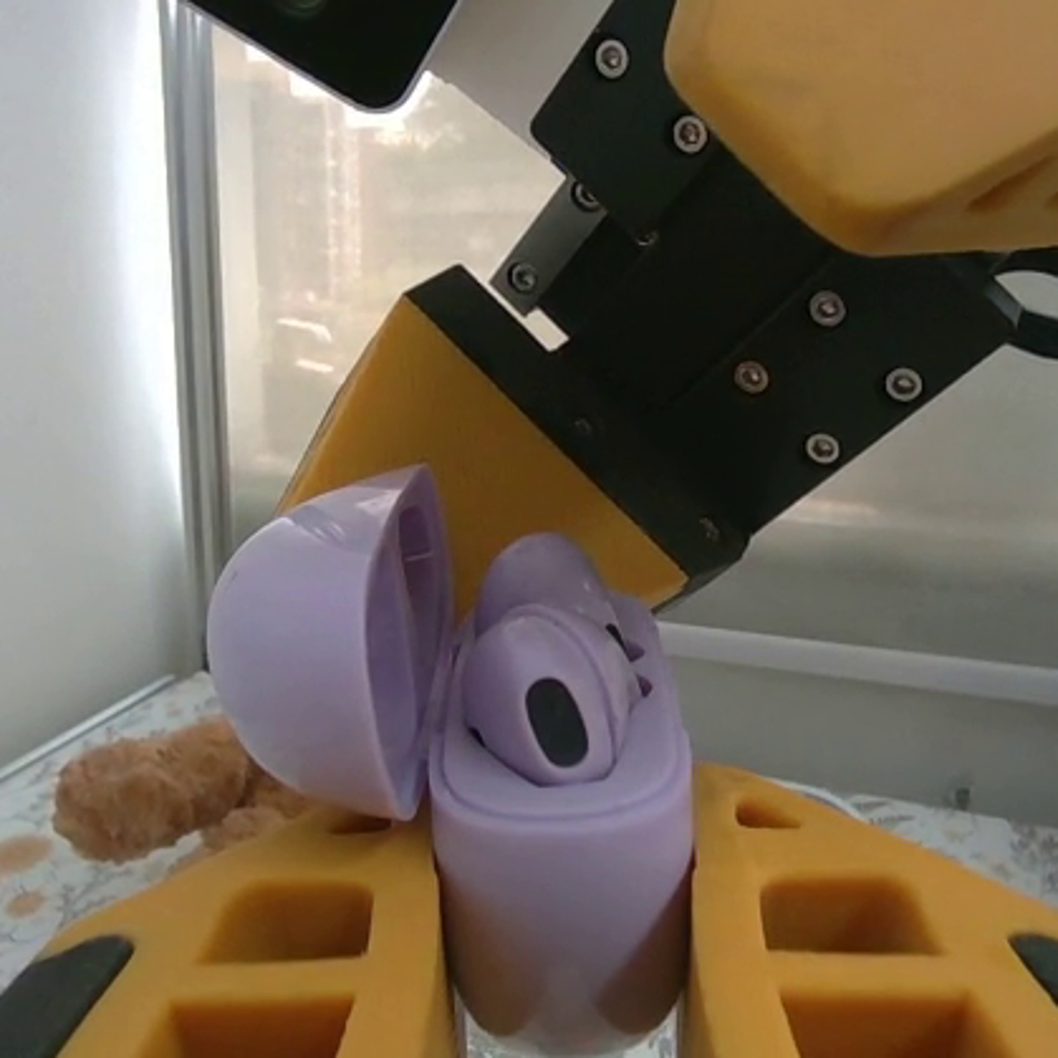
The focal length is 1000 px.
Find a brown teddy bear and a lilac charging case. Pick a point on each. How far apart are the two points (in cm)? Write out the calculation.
Brown teddy bear: at (130, 796), depth ~ 49.9 cm
Lilac charging case: at (337, 637), depth ~ 7.0 cm
Gap across the image ~ 25.3 cm
Depth gap = 49.9 - 7.0 = 42.9 cm
Straight-line distance = sqrt(gap across the image**2 + depth gap**2) = sqrt(25.3**2 + 42.9**2) = 49.8 cm
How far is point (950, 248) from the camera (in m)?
0.06
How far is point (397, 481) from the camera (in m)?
0.09
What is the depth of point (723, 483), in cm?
15.8
